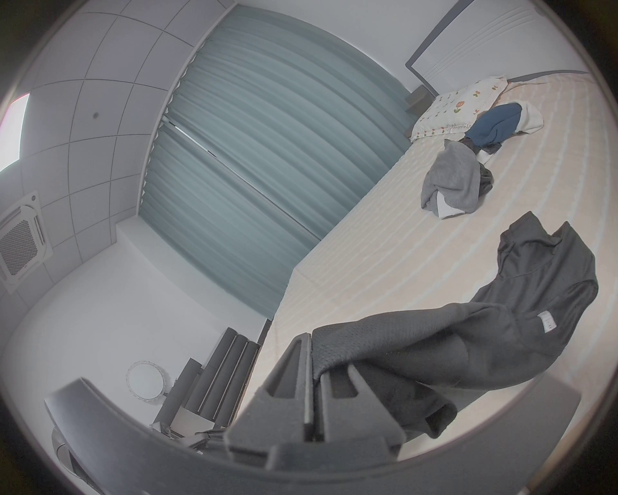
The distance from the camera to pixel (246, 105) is 124 centimeters.
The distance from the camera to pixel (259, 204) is 168 centimeters.
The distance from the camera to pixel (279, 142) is 139 centimeters.
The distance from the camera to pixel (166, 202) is 183 centimeters.
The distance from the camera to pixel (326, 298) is 69 centimeters.
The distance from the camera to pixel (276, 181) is 156 centimeters.
